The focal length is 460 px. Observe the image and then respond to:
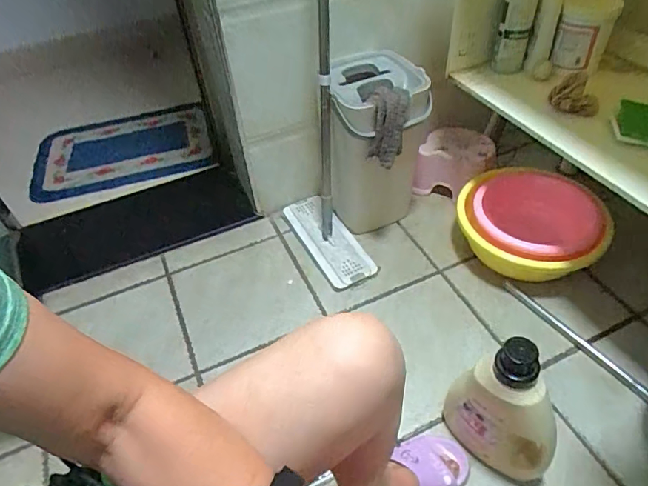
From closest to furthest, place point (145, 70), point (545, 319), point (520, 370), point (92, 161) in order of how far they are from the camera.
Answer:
1. point (520, 370)
2. point (545, 319)
3. point (92, 161)
4. point (145, 70)

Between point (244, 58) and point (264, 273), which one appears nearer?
point (244, 58)

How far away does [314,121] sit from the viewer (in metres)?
1.057

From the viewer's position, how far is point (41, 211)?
4.485 ft

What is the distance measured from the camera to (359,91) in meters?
0.990

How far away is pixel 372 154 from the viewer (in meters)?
1.002

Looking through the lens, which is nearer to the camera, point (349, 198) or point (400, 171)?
point (400, 171)

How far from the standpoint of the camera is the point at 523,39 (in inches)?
38.40

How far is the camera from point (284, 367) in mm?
413

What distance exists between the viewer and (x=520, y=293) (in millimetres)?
1068

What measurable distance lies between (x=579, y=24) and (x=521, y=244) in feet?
1.556

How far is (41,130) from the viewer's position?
5.170 ft

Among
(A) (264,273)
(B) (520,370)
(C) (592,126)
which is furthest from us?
(A) (264,273)

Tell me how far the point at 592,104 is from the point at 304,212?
27.66 inches

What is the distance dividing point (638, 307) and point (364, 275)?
610 millimetres

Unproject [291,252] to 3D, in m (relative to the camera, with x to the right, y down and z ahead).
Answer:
(-0.084, 0.024, 1.181)

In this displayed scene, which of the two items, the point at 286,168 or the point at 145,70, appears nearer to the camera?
the point at 286,168

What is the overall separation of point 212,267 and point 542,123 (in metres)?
0.827

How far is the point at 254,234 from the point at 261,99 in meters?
0.346

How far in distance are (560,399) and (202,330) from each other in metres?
0.768

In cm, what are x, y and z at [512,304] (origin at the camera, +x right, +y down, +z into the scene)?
(43.3, 14.2, 105.2)

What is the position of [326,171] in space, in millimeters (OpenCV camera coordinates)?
(8, -180, 1153)

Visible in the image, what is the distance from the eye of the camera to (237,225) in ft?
4.127
